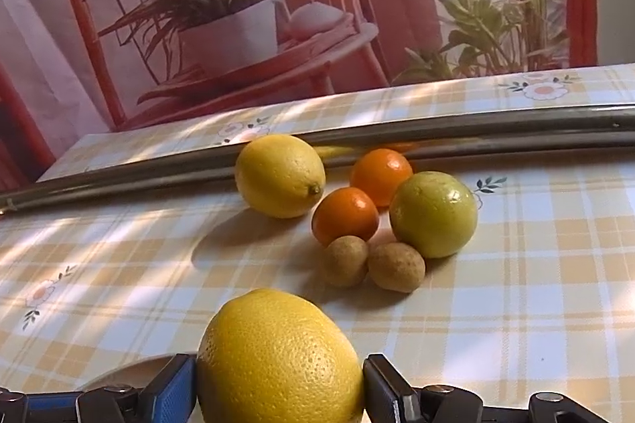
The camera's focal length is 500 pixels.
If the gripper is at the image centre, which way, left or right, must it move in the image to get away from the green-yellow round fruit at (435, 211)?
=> left
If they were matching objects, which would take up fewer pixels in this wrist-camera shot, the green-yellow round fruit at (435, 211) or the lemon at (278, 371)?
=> the green-yellow round fruit
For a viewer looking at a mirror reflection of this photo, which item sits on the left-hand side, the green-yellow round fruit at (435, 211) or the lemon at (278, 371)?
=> the green-yellow round fruit
